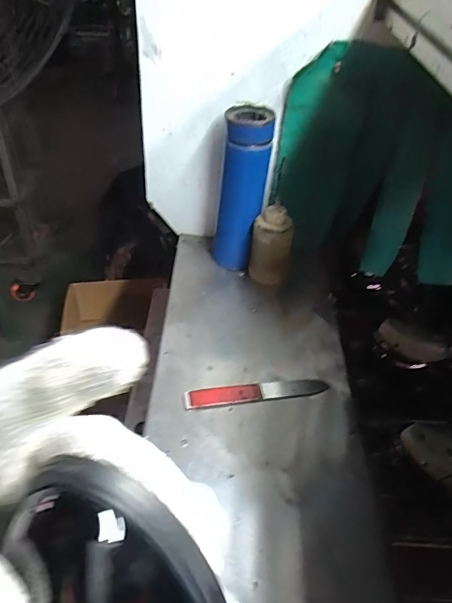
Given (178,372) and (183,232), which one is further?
(183,232)

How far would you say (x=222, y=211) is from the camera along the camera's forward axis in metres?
0.664

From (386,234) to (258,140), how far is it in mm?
235

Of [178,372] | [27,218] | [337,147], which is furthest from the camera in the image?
[27,218]

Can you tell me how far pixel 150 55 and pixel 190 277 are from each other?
0.295 meters

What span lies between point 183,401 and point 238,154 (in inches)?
12.44

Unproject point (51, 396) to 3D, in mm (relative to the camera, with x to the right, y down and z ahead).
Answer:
(-58, 31, 151)

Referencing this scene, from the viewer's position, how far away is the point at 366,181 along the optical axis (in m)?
0.650

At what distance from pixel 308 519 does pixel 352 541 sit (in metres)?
0.041

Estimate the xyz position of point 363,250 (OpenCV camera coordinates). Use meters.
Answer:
(0.205, -0.076, 0.680)

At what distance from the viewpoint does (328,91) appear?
23.44 inches

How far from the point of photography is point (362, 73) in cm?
57.7

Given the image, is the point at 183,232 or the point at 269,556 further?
the point at 183,232

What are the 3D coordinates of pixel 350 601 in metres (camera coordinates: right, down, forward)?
(0.103, 0.247, 0.376)

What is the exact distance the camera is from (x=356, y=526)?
16.48 inches

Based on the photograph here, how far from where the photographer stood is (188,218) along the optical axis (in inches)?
28.82

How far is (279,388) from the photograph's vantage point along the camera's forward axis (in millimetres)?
528

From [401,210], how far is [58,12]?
2.317 feet

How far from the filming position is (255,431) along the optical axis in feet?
1.596

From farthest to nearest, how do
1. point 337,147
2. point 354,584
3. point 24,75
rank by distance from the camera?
point 24,75 > point 337,147 > point 354,584

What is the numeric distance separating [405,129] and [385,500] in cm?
46.1

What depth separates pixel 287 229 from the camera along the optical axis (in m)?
0.620

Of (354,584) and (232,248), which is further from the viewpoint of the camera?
(232,248)
